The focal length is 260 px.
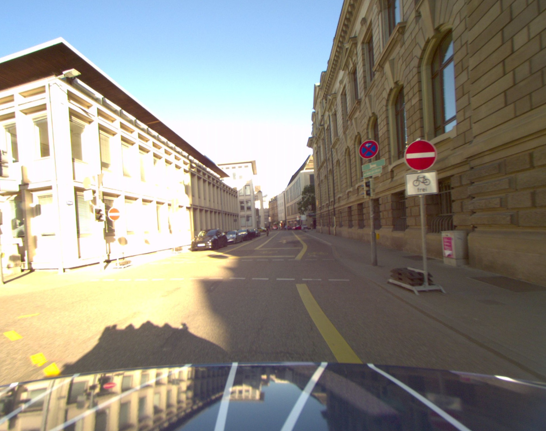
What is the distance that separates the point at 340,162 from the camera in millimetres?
27460

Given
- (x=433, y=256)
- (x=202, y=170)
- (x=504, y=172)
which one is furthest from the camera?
(x=202, y=170)

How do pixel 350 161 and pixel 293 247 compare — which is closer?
pixel 293 247

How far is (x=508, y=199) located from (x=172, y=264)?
39.8 feet

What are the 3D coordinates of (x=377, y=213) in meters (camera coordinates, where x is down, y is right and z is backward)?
(-0.07, 6.12, -17.08)

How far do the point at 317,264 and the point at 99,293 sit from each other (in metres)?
7.81

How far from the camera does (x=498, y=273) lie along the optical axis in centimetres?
684

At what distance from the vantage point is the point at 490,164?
7.15m

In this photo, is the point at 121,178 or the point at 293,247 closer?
the point at 121,178

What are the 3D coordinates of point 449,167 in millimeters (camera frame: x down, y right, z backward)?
(-1418, 5213, -8961)

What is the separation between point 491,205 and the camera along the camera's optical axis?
7.08 metres

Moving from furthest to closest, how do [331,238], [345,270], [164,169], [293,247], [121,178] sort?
1. [331,238]
2. [164,169]
3. [293,247]
4. [121,178]
5. [345,270]

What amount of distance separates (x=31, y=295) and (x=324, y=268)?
32.7 feet

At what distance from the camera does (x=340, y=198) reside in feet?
88.6

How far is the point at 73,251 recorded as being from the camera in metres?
10.8

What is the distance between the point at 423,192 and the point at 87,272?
12817 millimetres

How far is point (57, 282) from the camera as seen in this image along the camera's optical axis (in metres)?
9.02

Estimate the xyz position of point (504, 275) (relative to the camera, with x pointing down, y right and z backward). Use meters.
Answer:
(1.38, 5.10, -6.69)

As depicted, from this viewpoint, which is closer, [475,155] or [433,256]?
[475,155]

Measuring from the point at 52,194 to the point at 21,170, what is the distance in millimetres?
2421

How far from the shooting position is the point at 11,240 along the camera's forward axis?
1123 centimetres

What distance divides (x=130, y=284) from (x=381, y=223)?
12.8m

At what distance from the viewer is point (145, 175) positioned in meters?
18.3
